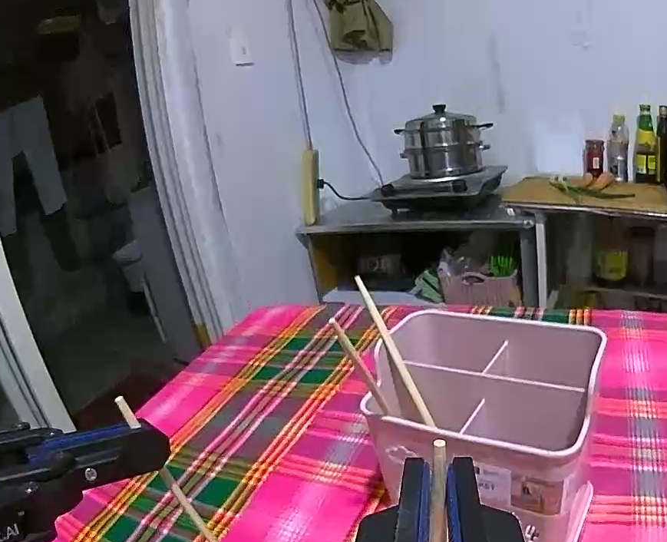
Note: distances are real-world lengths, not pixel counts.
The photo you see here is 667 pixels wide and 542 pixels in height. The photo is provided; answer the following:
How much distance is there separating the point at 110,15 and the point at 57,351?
2.097 meters

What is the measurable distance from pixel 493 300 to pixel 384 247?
0.431 m

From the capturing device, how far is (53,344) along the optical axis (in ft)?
9.191

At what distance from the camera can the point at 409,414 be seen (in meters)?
0.319

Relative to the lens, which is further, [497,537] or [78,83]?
[78,83]

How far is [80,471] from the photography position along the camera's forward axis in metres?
0.142

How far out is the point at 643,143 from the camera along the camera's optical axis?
3.979 ft

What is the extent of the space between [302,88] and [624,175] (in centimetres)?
106.5

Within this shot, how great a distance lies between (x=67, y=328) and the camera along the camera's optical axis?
2897 millimetres

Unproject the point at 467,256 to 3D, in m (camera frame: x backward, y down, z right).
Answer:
(-1.312, -0.045, 0.376)

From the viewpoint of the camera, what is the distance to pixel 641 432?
0.338 m

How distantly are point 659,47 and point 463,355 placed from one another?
1424 millimetres

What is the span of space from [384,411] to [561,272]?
1.269 metres

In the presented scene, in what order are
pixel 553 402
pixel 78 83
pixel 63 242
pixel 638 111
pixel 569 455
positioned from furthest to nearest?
pixel 63 242, pixel 78 83, pixel 638 111, pixel 553 402, pixel 569 455

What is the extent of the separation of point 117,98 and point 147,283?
1264 millimetres

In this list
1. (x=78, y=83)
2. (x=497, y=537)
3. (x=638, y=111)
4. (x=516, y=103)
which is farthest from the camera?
(x=78, y=83)

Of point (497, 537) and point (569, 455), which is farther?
point (569, 455)

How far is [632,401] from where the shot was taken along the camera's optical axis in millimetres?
382

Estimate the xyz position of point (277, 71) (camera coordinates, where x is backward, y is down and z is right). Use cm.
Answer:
(-138.9, -62.4, -19.7)

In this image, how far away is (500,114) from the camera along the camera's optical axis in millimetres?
1499

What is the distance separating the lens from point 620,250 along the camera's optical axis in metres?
1.281

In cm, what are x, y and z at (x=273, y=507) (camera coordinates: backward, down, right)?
(-37.1, 19.9, -5.9)

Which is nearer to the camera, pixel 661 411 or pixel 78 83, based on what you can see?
pixel 661 411
